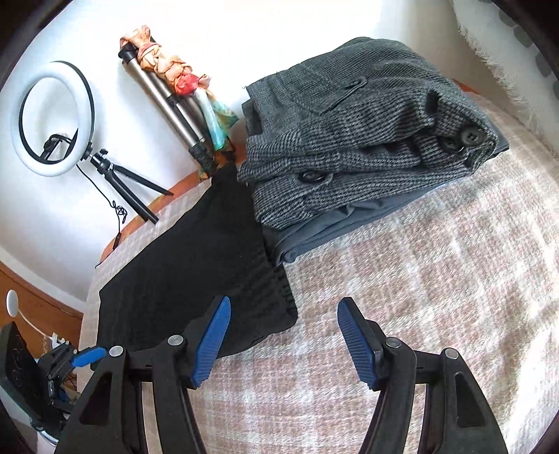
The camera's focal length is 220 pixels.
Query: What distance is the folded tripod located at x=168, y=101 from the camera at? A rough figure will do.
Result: In this image, the depth of the folded tripod located at x=168, y=101 is roughly 23 centimetres.
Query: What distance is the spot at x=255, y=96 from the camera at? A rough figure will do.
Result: In this image, the depth of the spot at x=255, y=96 is roughly 21 centimetres.
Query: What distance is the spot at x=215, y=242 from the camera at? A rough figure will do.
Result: In this image, the depth of the spot at x=215, y=242 is roughly 23 centimetres.
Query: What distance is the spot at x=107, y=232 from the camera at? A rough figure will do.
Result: In this image, the depth of the spot at x=107, y=232 is roughly 56 centimetres.
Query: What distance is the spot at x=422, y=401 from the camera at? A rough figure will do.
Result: In this image, the depth of the spot at x=422, y=401 is roughly 9 centimetres.
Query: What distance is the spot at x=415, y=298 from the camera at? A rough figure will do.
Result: In this image, the depth of the spot at x=415, y=298 is roughly 13 centimetres.
